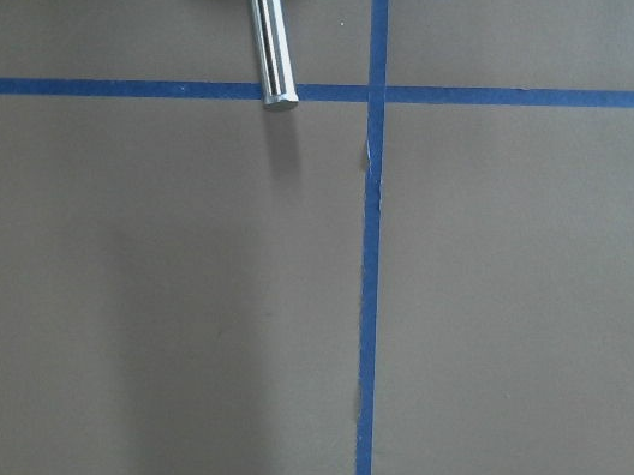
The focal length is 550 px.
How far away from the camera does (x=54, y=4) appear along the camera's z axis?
0.338 m

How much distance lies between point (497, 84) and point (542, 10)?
51 mm

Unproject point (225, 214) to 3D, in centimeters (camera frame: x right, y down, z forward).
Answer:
(-5.7, -1.5, 34.5)

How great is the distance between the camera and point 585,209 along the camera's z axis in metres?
0.340

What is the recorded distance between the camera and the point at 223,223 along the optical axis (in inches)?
13.60

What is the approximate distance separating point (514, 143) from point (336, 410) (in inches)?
7.87

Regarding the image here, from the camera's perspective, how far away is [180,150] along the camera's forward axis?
34.3 centimetres

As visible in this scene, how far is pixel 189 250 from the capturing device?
0.347 m

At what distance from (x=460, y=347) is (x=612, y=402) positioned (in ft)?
0.337

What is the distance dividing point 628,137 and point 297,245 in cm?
21.3

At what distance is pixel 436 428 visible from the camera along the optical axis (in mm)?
351

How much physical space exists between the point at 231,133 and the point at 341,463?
0.220 m

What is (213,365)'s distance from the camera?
13.85 inches

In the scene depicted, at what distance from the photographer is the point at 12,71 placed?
34.1 centimetres

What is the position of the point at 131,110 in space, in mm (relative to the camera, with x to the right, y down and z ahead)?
(-114, -78, 341)

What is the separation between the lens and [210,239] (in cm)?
34.6

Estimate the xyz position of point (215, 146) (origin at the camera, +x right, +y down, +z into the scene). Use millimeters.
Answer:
(-62, -56, 342)

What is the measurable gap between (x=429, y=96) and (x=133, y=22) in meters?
0.185

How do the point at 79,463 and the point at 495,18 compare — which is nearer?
the point at 495,18
